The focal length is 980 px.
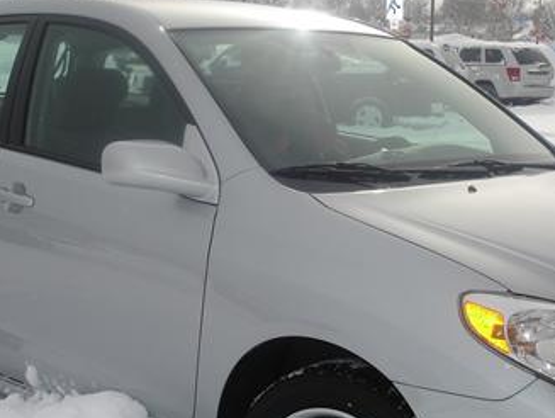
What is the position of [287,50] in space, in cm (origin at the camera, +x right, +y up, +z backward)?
(4, 56, -349)

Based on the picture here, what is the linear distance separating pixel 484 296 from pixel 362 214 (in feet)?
1.44

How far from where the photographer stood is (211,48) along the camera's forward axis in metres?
3.25

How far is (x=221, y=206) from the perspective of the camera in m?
2.79

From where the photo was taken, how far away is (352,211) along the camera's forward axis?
2617 mm

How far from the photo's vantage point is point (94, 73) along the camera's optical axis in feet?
11.2

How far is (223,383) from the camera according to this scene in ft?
8.96

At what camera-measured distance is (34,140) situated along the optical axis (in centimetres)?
342

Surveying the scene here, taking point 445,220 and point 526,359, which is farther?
point 445,220

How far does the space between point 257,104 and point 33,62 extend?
95 centimetres

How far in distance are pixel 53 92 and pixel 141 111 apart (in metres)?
0.44

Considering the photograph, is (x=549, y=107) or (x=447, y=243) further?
(x=549, y=107)

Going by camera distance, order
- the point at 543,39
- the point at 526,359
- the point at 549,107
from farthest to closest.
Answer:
the point at 543,39 > the point at 549,107 > the point at 526,359

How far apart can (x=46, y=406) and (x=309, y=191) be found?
1.11 metres

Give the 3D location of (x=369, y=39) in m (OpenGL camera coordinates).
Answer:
(0.37, 0.68, -3.99)

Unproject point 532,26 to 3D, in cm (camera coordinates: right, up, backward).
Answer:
(1105, 791, -4253)

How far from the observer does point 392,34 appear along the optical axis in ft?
13.9

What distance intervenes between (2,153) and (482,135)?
1.74 m

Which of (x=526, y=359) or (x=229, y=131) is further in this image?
(x=229, y=131)

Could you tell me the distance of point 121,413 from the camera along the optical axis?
2.92m

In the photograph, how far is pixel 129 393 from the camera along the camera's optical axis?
2.98 m

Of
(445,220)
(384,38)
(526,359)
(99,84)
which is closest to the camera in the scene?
(526,359)

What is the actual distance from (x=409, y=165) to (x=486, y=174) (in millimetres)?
272
